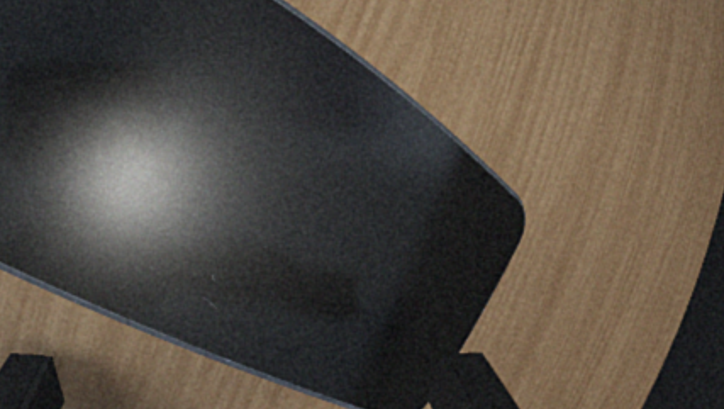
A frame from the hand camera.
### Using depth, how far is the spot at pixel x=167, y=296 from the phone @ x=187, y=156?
0.029 m

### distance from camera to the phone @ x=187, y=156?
0.091 m

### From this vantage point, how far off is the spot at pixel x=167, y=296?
0.093 m

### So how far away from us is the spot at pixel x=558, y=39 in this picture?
0.152 m

